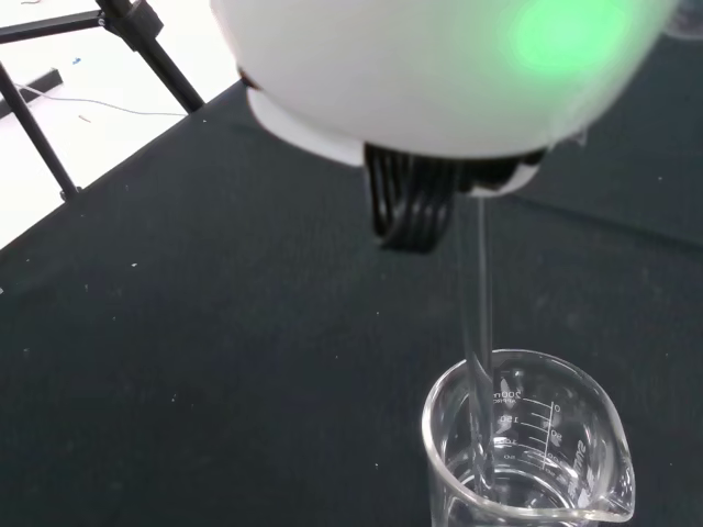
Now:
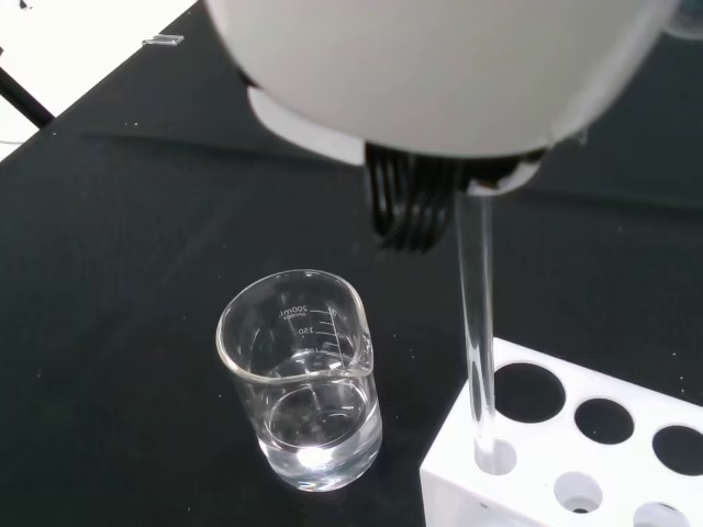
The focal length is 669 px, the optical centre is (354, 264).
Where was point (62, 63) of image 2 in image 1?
[186, 39]
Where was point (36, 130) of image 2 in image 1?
[185, 114]
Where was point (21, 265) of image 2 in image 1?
[161, 265]
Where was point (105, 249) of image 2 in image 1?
[251, 261]
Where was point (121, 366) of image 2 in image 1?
[264, 405]
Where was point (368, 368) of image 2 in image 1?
[627, 510]
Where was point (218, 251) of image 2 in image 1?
[375, 283]
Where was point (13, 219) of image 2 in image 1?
[155, 212]
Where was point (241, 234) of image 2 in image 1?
[401, 266]
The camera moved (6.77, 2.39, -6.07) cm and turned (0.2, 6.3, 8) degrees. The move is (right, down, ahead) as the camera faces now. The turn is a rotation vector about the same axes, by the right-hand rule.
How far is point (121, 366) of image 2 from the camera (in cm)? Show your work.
Match in image 1: (264, 405)
Lens distortion: small
Corrected for the turn = (264, 405) rotated by (-0.2, -6.3, -8) degrees = (209, 427)
Disparity in x = 209 − 121 = 88 px
Pixels from centre = 209 − 354 = -145 px
Depth = (focal length × move right − pixels from centre × move ahead) ÷ disparity = (669 × 6.77 − (-145) × (-6.07)) ÷ 88 = (4529.13 − 880.15) ÷ 88 = 3648.98 ÷ 88 = 41.5 cm
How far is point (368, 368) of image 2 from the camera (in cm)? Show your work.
Match in image 1: (627, 510)
Lens distortion: small
Corrected for the turn = (627, 510) rotated by (-0.2, -6.3, -8) degrees = (575, 469)
Disparity in x = 575 − 368 = 207 px
Pixels from centre = 575 − 354 = 221 px
Depth = (focal length × move right − pixels from centre × move ahead) ÷ disparity = (669 × 6.77 − 221 × (-6.07)) ÷ 207 = (4529.13 − (-1341.47)) ÷ 207 = 5870.6 ÷ 207 = 28.4 cm
